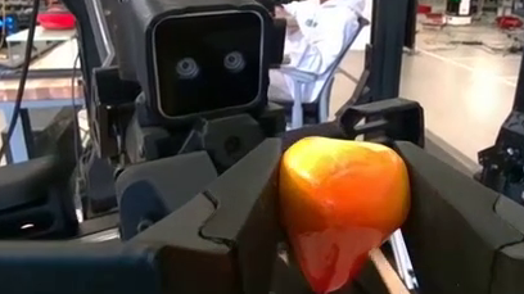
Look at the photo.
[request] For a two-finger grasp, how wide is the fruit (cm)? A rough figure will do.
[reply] 3 cm
